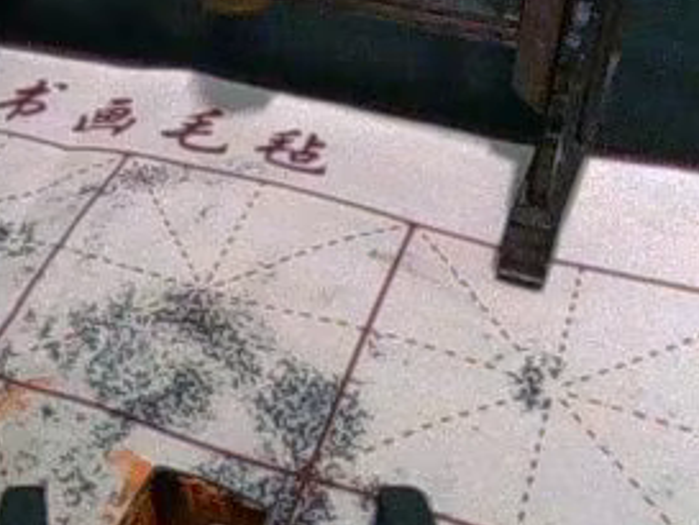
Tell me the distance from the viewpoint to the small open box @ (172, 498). Somewhere near 8.3 in.
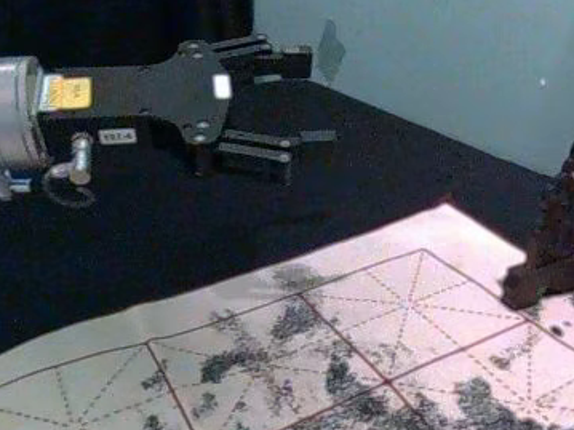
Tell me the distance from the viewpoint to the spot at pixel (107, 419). Somewhere near 12.3 in.
